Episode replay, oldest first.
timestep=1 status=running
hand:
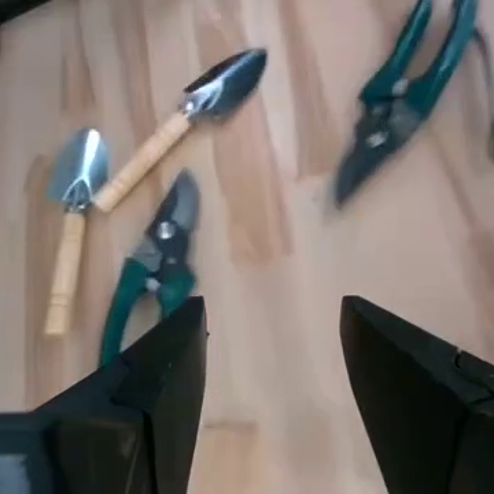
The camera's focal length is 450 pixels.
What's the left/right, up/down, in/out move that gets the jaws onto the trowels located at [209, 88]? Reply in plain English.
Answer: 3.5 cm to the left, 4.8 cm up and 25.8 cm forward from the fingertips.
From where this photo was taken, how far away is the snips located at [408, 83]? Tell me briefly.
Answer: Looks like 28.0 cm.
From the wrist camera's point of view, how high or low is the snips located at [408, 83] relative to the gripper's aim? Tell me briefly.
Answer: A correction of 5.3 cm up.
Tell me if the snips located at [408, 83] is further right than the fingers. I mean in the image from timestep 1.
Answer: yes
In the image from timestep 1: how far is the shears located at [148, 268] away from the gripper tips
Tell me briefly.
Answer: Estimated at 20.1 cm.
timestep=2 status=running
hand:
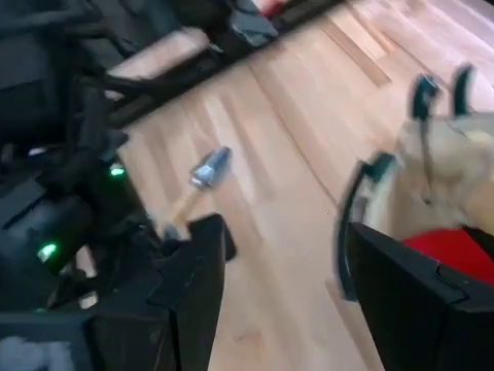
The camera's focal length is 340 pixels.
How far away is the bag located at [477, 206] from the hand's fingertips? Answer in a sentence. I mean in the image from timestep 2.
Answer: It's 30.5 cm.
